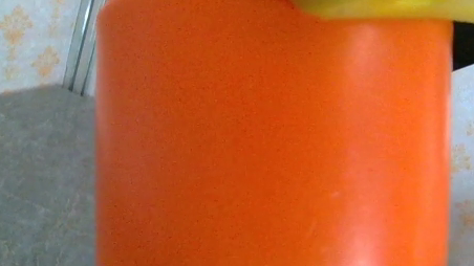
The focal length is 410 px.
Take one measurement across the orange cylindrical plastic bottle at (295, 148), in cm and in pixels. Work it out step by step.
Physical span ≈ 4.9 cm
Edges: (98, 148), (448, 148)
Apparent span = 448 − 98 = 350 px
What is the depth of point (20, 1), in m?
0.552
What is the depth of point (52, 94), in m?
0.650
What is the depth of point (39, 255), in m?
0.362
